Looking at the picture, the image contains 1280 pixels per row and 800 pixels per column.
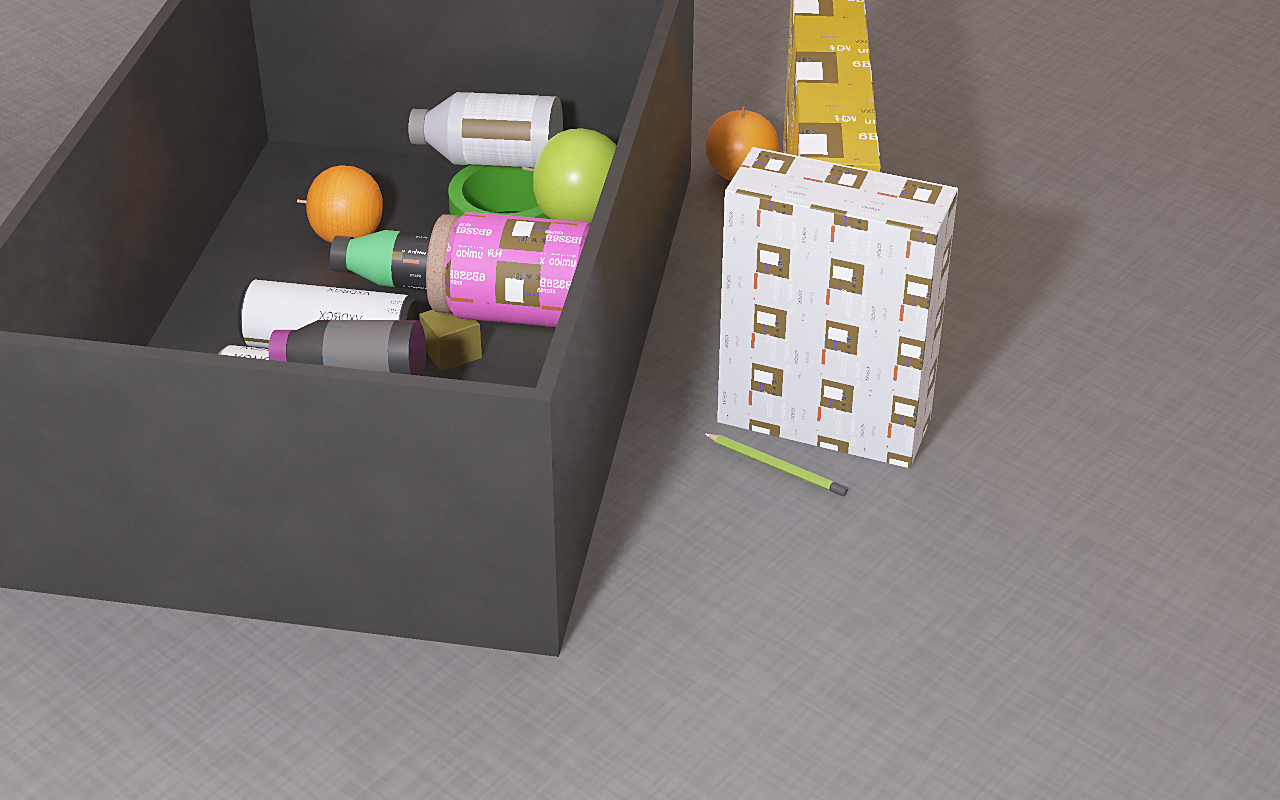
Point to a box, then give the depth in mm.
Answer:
(832, 304), 1421 mm

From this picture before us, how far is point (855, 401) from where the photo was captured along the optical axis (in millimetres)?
1467

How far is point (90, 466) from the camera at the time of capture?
130.0 cm

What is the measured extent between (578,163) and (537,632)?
0.438 m

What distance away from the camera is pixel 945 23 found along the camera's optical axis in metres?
2.016

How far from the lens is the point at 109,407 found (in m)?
1.264

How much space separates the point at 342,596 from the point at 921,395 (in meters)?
0.441

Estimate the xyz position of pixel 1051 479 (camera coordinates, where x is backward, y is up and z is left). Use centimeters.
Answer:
(-147.8, -5.9, -30.3)

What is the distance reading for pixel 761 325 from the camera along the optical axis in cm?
145.6

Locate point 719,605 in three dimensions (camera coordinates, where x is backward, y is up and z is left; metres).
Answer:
(-1.376, -0.141, -0.055)

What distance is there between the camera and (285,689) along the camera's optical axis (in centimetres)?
131.6

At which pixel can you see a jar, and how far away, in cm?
(502,267), 150.6 cm

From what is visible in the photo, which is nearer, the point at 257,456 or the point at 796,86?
the point at 257,456

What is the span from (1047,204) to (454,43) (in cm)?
53.7

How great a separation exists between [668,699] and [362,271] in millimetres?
511

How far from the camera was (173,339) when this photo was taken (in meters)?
1.604

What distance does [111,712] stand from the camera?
51.18 inches

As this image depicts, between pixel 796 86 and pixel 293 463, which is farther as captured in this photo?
pixel 796 86

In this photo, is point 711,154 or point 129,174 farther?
point 711,154
